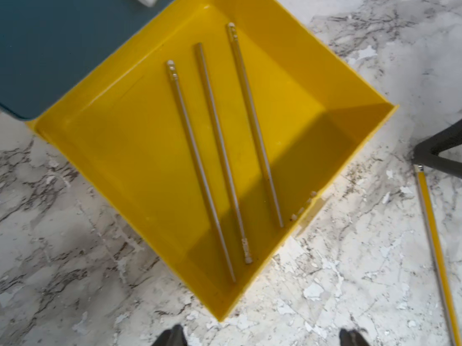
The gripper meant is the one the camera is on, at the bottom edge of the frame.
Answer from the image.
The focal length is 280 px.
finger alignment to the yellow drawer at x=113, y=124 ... 126 millimetres to the left, 20 millimetres up.
